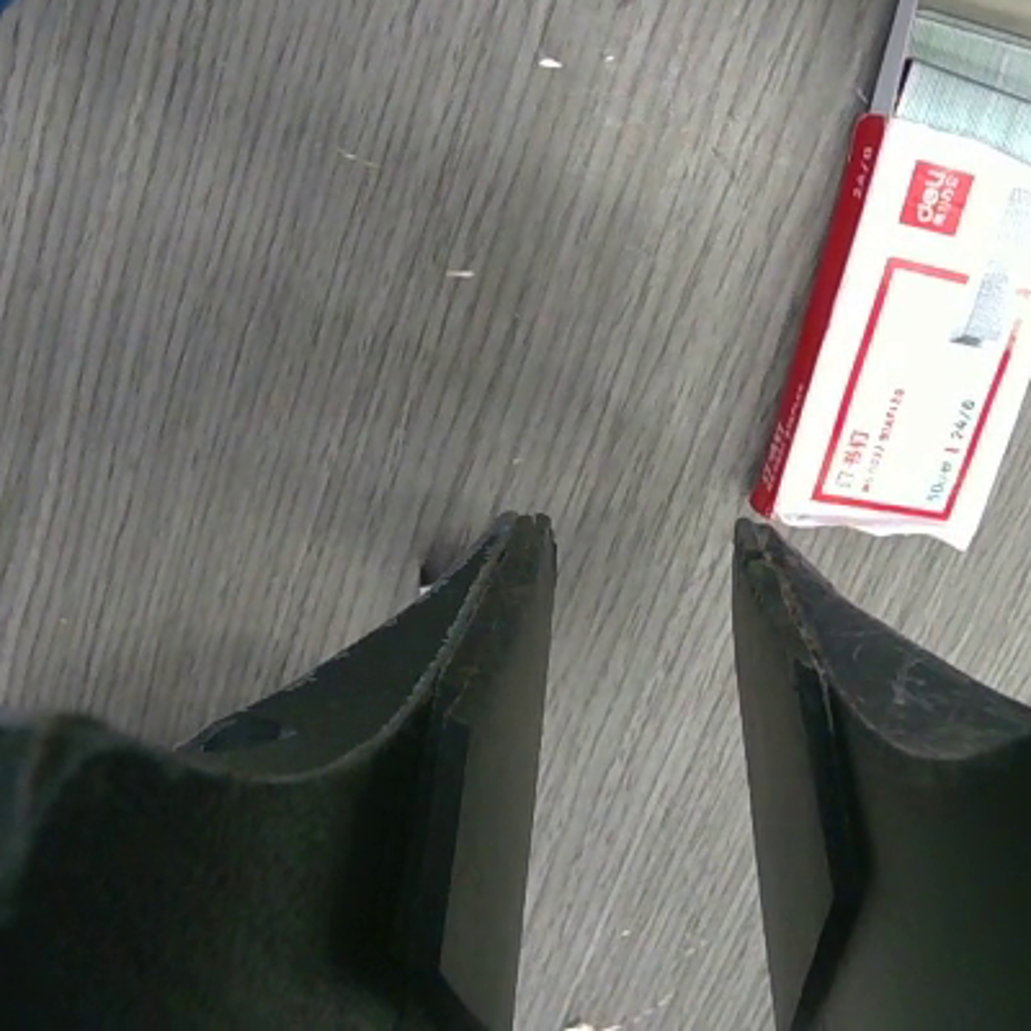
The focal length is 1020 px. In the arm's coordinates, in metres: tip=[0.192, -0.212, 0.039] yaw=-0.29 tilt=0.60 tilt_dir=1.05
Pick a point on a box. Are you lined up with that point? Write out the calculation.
Box: at (970, 181)
Where the gripper would land if lowered vertically: (613, 477)
Gap right in the image ~ 0.054 m
Gap up in the image ~ 0.050 m
Image right, in the arm's axes = (cos(yaw), sin(yaw)) = (cos(-0.29), sin(-0.29)) = (0.958, -0.286)
Image up, in the arm's axes = (-sin(yaw), cos(yaw)) = (0.286, 0.958)
Move = gap right * image right + gap up * image up = 0.054 * (0.958, -0.286) + 0.050 * (0.286, 0.958) = (0.066, 0.032) m
Goal = tip + move = (0.192, -0.212) + (0.066, 0.032) = (0.258, -0.180) m
Distance to move = sqrt(0.066**2 + 0.032**2) = 0.073 m
Lined up (within 0.02 m)? 0.073 >= 0.02, so no
